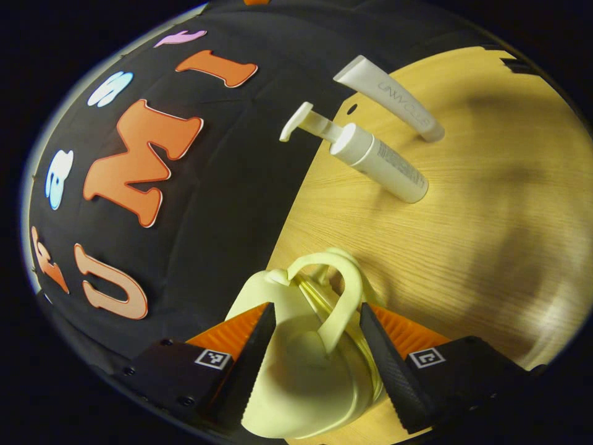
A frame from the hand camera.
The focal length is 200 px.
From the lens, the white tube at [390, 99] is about 17cm away.
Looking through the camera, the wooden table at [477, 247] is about 13cm away.
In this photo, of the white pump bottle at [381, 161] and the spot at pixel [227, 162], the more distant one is the spot at pixel [227, 162].
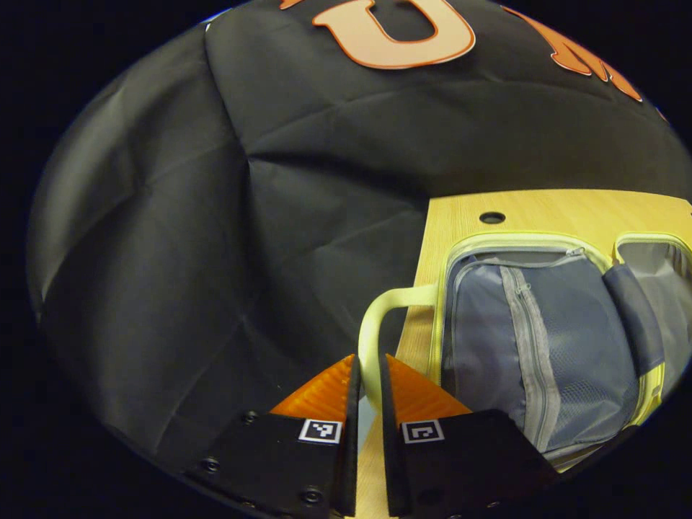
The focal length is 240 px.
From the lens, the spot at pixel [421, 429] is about 6cm away.
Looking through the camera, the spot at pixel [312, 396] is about 9cm away.
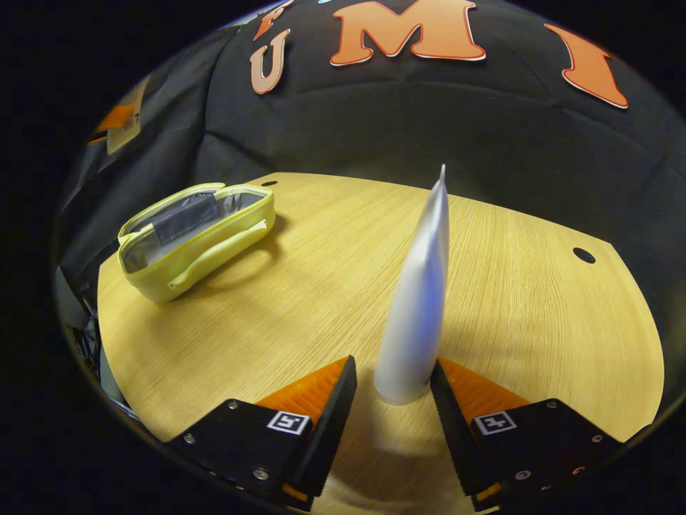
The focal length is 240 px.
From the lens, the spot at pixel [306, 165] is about 69cm away.
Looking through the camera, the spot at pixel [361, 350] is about 20cm away.
